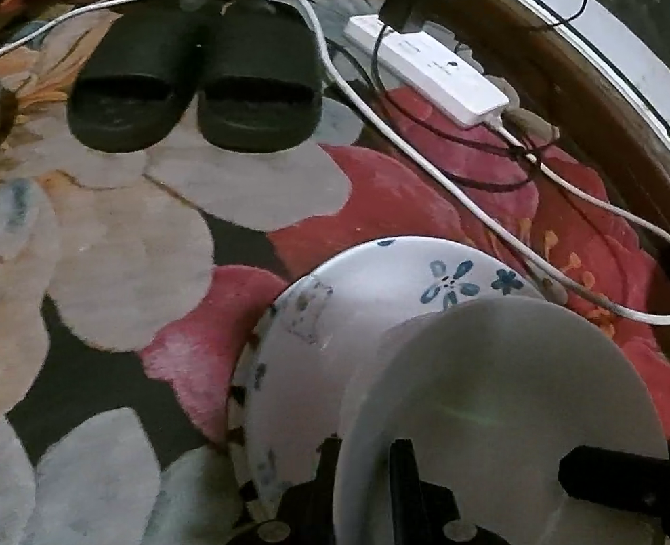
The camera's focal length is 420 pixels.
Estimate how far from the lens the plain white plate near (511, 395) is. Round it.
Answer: about 0.13 m
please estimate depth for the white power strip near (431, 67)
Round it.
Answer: about 0.39 m
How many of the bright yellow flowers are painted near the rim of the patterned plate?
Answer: The flowers near the rim are blue, not yellow.
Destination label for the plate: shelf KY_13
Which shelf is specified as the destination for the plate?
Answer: The plate should go to shelf KY_13.
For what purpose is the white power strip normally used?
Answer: Supplying electricity to plugged-in devices.
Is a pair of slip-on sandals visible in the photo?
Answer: Yes, it is.
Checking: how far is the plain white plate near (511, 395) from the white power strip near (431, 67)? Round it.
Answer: about 0.36 m
